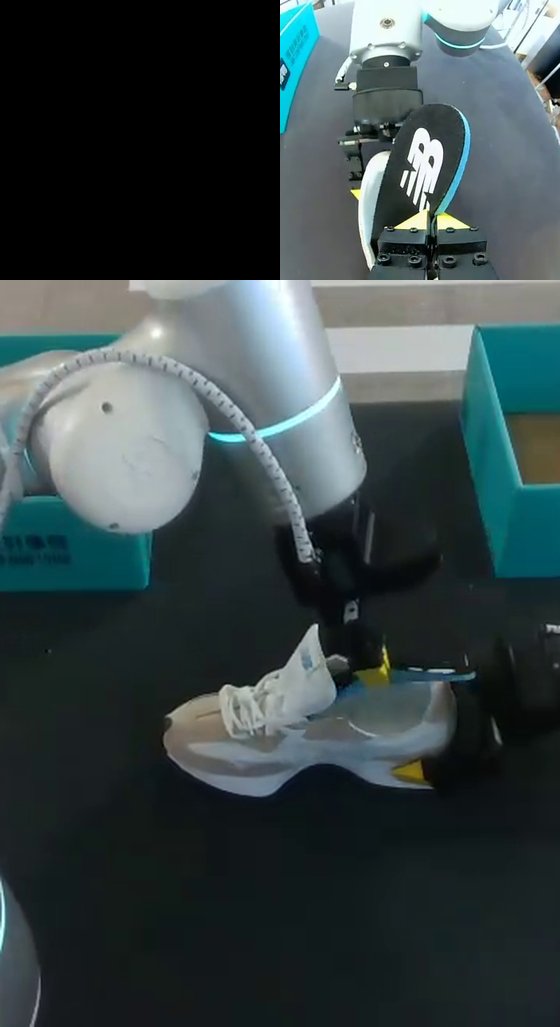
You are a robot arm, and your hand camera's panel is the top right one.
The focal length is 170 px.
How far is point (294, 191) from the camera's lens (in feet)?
0.757

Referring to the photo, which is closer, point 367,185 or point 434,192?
point 434,192

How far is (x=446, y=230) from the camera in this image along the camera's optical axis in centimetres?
8.1

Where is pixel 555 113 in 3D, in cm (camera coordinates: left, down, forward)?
(-140.9, -29.9, 132.8)

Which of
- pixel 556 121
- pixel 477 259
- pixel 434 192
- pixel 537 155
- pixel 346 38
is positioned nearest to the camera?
pixel 477 259

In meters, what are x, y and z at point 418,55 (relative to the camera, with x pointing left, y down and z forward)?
(0.004, -0.108, 0.198)

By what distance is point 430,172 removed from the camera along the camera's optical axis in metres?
0.113

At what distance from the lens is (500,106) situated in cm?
35.0

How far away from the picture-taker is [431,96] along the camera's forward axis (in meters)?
0.336

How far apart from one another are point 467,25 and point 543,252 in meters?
0.442

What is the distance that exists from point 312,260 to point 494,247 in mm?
320

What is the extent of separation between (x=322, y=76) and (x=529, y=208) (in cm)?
54.2

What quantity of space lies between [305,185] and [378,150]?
15.1 centimetres

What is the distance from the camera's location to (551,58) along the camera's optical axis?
4.104ft

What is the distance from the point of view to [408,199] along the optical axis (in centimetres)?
12.1

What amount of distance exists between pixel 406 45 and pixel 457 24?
0.083 m

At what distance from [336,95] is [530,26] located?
183.9cm

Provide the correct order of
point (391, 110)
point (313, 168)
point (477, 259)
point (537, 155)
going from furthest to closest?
point (537, 155)
point (313, 168)
point (391, 110)
point (477, 259)

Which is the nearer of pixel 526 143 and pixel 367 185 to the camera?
pixel 367 185

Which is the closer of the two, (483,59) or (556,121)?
(483,59)

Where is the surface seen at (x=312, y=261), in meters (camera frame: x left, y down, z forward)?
(0.191, 0.202, 0.186)

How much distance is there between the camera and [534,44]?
1290mm

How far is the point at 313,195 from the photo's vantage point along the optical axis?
0.234m
